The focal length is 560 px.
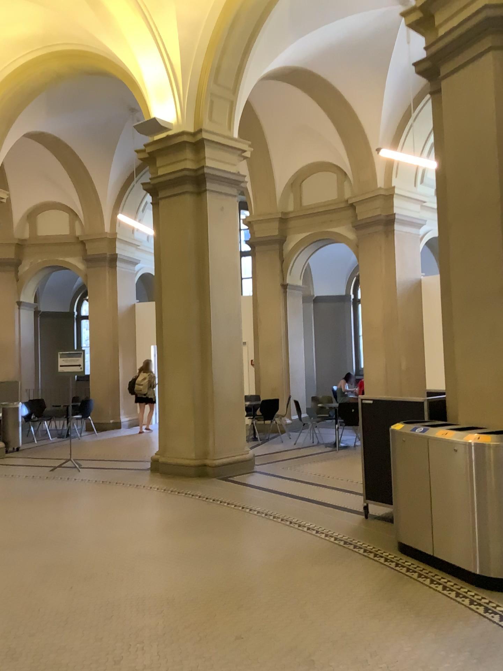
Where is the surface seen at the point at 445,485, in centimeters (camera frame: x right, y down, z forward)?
(136, 109, 390)

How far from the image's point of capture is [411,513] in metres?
4.21

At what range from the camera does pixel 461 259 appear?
4.64m

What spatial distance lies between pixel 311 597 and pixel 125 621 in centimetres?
117

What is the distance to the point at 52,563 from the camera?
169 inches

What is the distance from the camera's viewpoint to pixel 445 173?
4707 mm

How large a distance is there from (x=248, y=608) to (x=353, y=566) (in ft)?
3.19

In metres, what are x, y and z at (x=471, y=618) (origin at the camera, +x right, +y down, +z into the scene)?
(1.30, 1.70, 3.28)

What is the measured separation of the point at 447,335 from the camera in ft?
15.7

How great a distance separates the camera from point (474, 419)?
4.50 metres

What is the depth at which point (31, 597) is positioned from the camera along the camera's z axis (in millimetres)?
3711

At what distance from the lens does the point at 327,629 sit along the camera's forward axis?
10.5 feet

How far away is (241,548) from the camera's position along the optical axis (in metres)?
4.57

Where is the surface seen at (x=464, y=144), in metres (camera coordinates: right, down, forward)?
(1.74, -1.50, 4.57)
